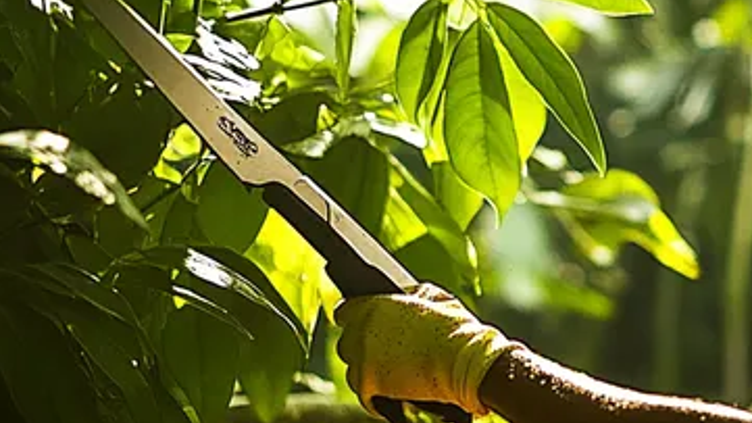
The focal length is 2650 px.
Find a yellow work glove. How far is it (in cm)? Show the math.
Location: (417, 349)
Opposite edges: (340, 336), (515, 346)
Apparent size = √((515 - 340)² + (346 - 336)²) = 175 px
True size ≈ 13.9 cm
Depth = focal length × true size / apparent size = 2650 × 13.9 / 175 = 210.5 cm
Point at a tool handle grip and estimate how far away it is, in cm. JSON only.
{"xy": [369, 284], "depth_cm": 213.1}
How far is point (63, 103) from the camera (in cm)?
187.0
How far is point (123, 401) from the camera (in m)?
1.84
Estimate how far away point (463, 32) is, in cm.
215.1
